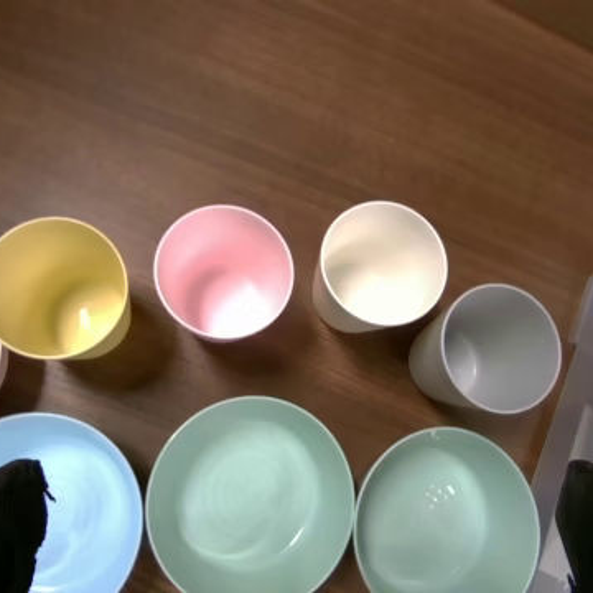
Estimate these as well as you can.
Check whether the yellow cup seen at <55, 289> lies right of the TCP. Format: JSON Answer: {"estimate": false}
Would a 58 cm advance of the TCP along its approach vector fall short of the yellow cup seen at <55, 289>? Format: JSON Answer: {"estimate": false}
